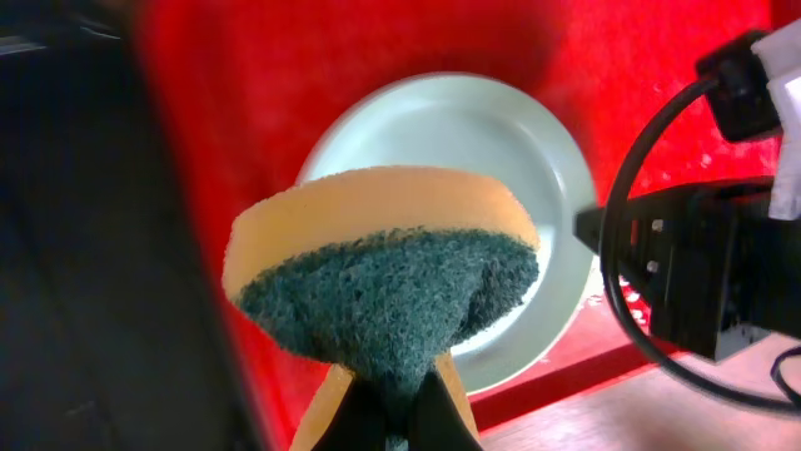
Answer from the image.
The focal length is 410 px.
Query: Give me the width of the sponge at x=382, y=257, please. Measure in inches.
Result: About 1.8 in
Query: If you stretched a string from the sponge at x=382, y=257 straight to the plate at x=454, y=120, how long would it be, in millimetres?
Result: About 190 mm
